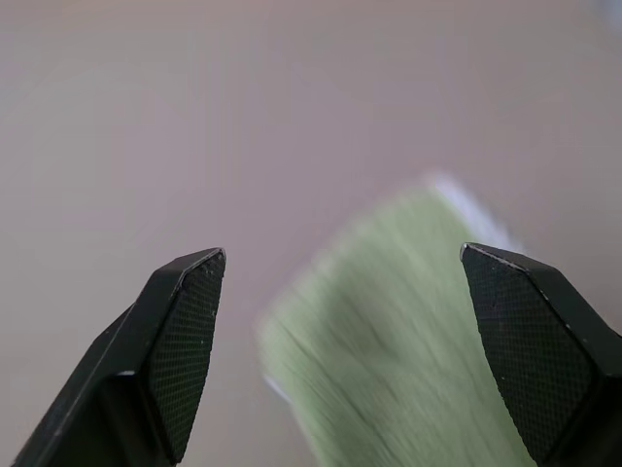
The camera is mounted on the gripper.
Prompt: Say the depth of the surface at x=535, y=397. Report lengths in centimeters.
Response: Roughly 7.0 cm.

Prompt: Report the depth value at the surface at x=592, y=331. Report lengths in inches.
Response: Around 2.4 in.

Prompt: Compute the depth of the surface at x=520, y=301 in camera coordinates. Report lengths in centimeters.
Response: Close to 7.5 cm.

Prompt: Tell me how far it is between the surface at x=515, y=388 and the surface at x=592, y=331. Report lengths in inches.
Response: Somewhere around 0.9 in.

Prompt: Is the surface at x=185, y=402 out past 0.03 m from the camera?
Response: Yes.

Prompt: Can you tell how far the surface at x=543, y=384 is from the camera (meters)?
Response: About 0.068 m from the camera.

